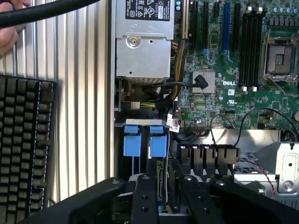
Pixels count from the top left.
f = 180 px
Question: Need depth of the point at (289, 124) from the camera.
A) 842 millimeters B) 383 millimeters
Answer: B

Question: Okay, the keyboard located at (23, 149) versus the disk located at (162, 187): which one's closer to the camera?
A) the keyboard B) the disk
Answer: B

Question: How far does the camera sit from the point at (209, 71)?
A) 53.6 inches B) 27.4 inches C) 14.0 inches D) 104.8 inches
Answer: C

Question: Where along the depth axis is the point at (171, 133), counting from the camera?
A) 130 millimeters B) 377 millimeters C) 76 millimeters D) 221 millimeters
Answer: B

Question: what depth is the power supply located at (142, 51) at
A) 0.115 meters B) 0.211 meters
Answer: B

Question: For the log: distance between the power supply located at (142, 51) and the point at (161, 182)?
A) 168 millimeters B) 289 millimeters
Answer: A

